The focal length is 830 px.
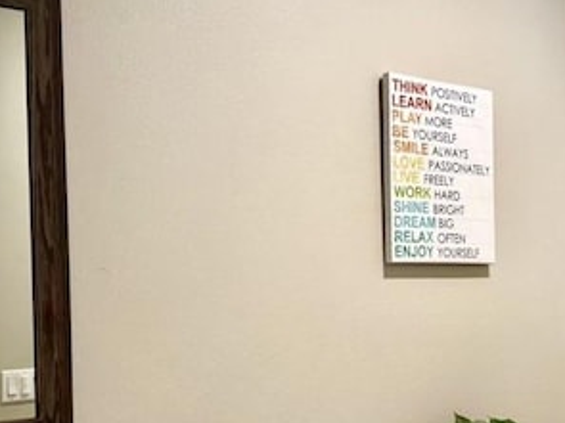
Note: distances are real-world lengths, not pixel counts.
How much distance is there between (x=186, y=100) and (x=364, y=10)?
552mm

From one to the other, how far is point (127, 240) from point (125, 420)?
351mm

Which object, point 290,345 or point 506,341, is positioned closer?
point 290,345

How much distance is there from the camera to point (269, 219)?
183cm

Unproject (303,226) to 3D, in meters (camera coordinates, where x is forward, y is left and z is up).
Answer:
(1.87, -0.05, -0.04)

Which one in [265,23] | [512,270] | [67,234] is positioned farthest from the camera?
[512,270]

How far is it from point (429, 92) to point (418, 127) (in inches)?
3.9

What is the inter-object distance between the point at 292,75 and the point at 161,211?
17.9 inches

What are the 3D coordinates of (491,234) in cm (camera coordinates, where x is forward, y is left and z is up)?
(216, -55, -6)

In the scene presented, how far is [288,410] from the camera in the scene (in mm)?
1797

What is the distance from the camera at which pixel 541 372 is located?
224 centimetres

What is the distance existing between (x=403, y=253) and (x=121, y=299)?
2.33 feet

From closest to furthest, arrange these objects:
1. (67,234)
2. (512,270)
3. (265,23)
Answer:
(67,234)
(265,23)
(512,270)

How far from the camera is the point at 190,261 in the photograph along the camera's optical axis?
67.5 inches

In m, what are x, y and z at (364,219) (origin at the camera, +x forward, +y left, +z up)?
(1.97, -0.20, -0.02)

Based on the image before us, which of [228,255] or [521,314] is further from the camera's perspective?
[521,314]

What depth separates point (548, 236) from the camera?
91.0 inches

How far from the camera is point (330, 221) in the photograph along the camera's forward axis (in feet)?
6.29

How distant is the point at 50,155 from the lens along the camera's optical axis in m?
1.57

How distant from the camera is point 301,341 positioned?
184 centimetres

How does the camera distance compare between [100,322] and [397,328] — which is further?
[397,328]

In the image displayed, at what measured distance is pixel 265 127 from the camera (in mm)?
1847

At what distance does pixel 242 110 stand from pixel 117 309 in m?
0.51
